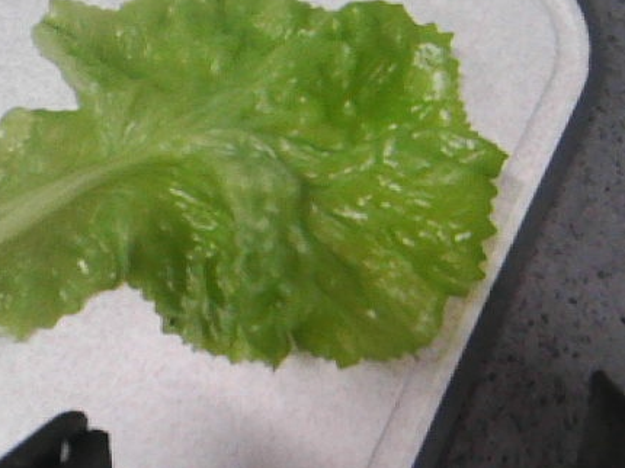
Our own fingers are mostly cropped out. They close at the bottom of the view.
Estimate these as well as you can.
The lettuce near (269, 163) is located 8.1 centimetres from the end effector's fingertips.
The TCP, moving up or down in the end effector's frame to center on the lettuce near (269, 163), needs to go 3.3 centimetres up.
